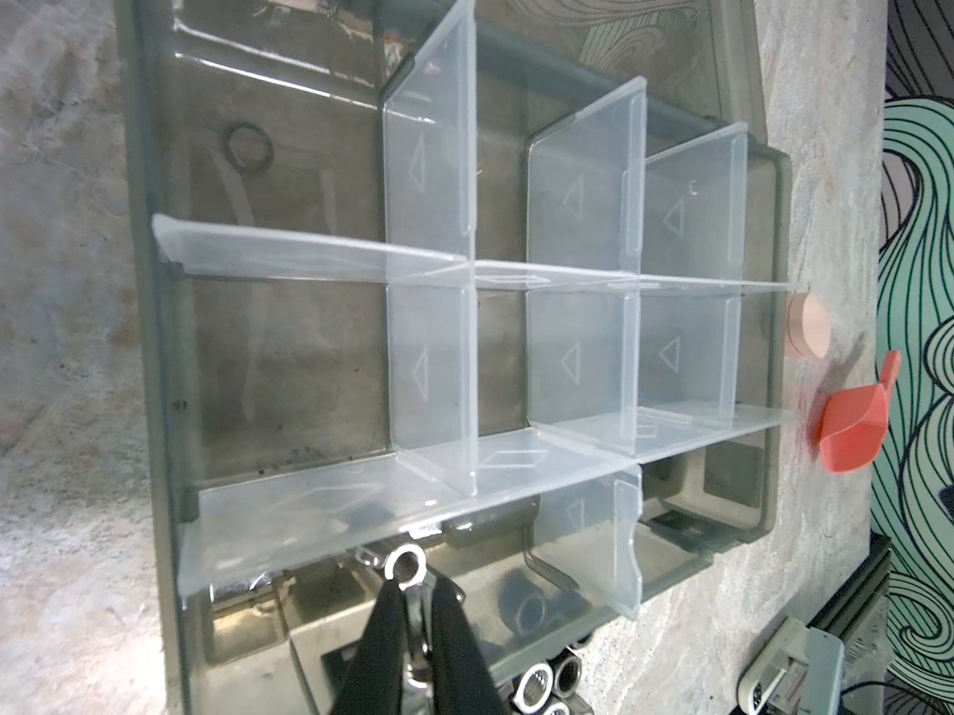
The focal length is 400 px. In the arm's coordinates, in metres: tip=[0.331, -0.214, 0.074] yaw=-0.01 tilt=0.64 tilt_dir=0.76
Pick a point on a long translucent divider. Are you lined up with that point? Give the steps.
Long translucent divider: pixel (325, 525)
Going straight down, the gripper lands at: (414, 600)
Error right in the picture ~ -0.016 m
Error up in the picture ~ 0.013 m
Picture right, in the arm's axes = (cos(yaw), sin(yaw)) = (cos(-0.01), sin(-0.01)) = (1.000, -0.010)
Picture up, in the arm's axes = (-sin(yaw), cos(yaw)) = (0.010, 1.000)
Move = error right * picture right + error up * picture up = -0.016 * (1.000, -0.010) + 0.013 * (0.010, 1.000) = (-0.016, 0.013) m
Goal = tip + move = (0.331, -0.214) + (-0.016, 0.013) = (0.315, -0.201) m
Distance to move = sqrt((-0.016)**2 + 0.013**2) = 0.021 m
Lined up (within 0.02 m)? 0.021 >= 0.02, so no
